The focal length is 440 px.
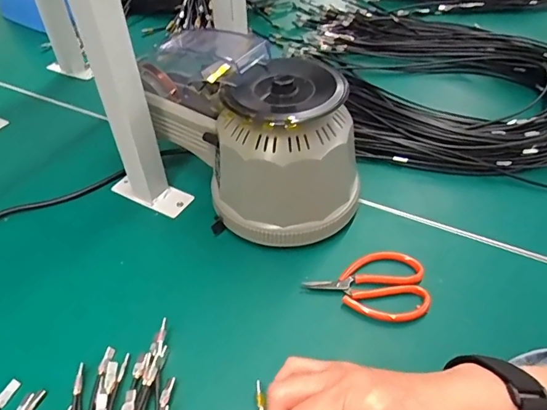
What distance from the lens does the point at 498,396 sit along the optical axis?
0.257 metres

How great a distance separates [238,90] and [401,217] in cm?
22.4

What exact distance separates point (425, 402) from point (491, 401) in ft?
0.156

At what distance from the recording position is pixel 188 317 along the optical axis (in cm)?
40.0

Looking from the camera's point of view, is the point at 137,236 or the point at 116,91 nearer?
the point at 116,91

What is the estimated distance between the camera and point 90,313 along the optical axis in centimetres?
41.1

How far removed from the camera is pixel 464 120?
0.565m

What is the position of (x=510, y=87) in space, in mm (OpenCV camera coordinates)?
(373, -185, 687)

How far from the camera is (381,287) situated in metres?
0.413

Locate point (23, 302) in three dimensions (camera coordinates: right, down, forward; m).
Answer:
(-0.241, 0.094, 0.423)

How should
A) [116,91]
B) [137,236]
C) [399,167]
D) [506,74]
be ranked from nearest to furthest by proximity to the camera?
[116,91] < [137,236] < [399,167] < [506,74]

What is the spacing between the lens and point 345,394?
233mm

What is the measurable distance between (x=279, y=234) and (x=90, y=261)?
201mm

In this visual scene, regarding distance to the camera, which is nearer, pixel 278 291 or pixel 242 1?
pixel 278 291

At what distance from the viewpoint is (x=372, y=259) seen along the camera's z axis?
0.434m

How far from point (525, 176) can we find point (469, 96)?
0.735ft

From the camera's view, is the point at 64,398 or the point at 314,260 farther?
the point at 314,260

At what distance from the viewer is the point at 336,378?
24.7 centimetres

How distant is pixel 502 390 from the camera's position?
26.0 centimetres

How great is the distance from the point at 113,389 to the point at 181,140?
0.867 ft

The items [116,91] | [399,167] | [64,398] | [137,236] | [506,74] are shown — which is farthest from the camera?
[506,74]

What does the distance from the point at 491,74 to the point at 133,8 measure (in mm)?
746

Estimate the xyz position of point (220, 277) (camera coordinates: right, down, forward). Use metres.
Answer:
(-0.052, 0.071, 0.431)
